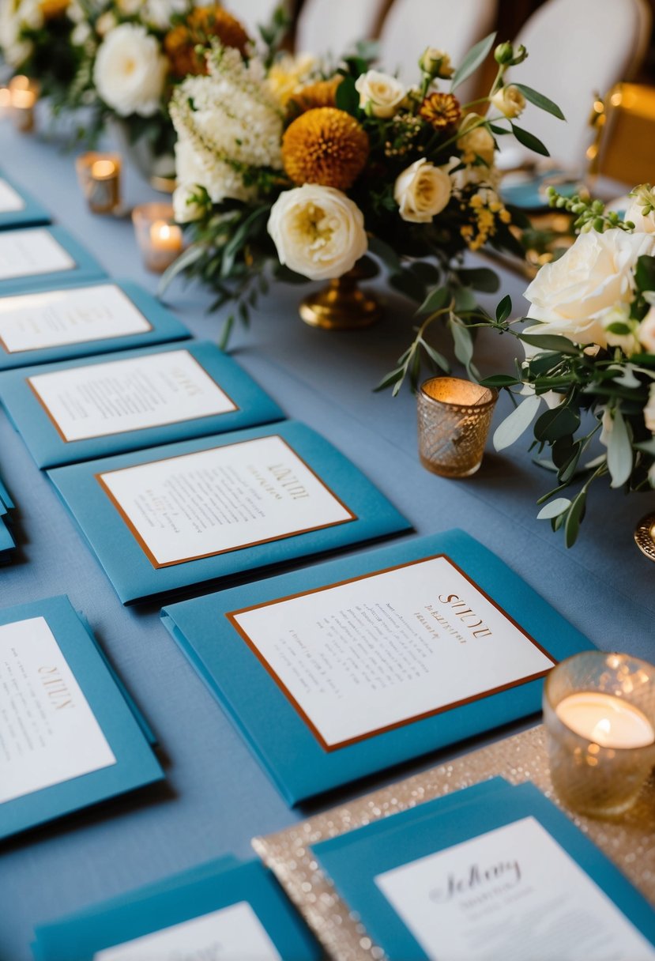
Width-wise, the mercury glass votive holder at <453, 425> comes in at 4.9 cm.
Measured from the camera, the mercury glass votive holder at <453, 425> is 97.9 cm away.
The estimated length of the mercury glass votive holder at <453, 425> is 7.0 cm.
